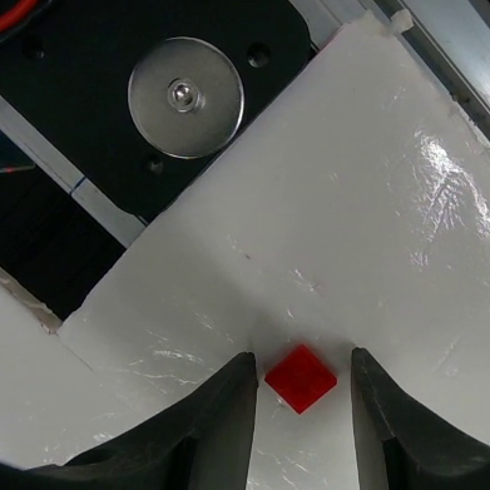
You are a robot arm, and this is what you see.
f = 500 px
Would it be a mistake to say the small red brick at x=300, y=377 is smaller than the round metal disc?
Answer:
No.
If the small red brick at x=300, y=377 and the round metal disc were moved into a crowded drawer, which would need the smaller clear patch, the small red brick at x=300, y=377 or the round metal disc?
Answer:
The small red brick.
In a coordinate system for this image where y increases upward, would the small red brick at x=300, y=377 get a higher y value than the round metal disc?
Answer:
No.
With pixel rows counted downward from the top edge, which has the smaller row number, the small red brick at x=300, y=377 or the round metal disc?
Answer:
The round metal disc.
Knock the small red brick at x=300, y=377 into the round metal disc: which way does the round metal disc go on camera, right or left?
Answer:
Left.
